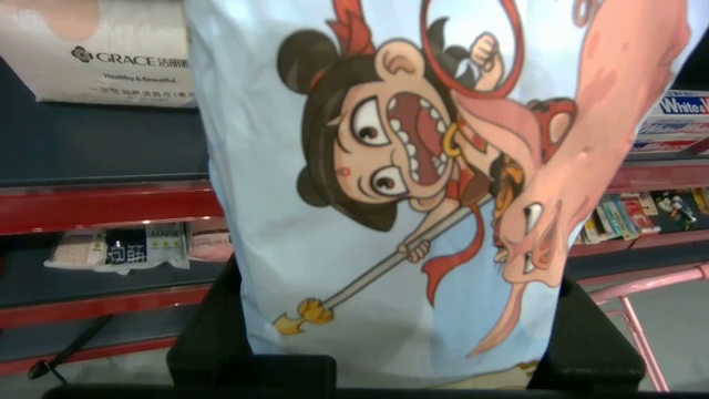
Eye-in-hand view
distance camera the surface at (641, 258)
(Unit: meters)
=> Roughly 1.021 m from the viewpoint.
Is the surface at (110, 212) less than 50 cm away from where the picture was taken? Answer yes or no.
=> Yes.
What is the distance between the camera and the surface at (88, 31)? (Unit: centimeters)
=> Somewhere near 25.0 cm.
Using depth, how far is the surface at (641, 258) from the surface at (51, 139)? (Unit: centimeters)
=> 130.6 cm
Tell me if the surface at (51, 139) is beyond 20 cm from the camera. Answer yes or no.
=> Yes.
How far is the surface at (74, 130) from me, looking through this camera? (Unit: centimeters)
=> Looks like 30.7 cm.
